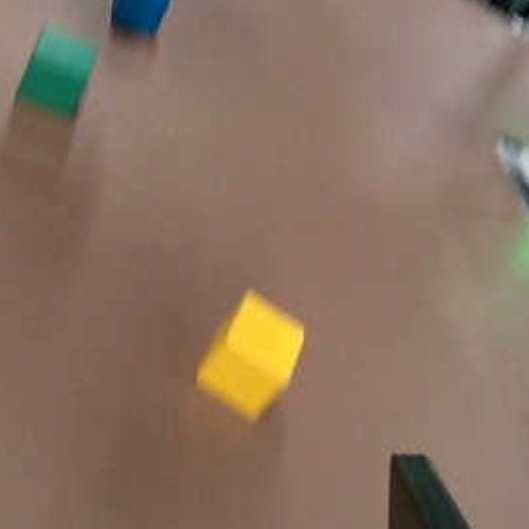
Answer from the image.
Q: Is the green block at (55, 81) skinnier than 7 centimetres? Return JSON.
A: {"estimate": true}
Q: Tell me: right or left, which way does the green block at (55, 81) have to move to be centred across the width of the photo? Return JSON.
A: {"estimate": "right"}
